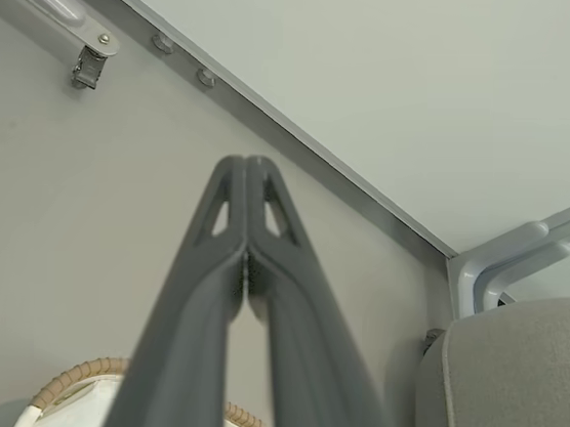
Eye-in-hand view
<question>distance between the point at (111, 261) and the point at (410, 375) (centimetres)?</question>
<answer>Somewhere around 53.5 cm.</answer>
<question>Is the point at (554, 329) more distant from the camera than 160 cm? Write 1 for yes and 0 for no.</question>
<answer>0</answer>
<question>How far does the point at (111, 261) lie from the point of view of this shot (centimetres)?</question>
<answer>It's about 59.2 cm away.</answer>
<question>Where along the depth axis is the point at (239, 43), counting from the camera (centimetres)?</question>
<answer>I'd estimate 75.6 cm.</answer>
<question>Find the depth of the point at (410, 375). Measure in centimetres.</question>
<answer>It's 85.8 cm away.</answer>
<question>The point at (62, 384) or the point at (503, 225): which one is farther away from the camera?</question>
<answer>The more distant is the point at (503, 225).</answer>
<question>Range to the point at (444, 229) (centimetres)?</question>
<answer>Approximately 97.1 cm.</answer>
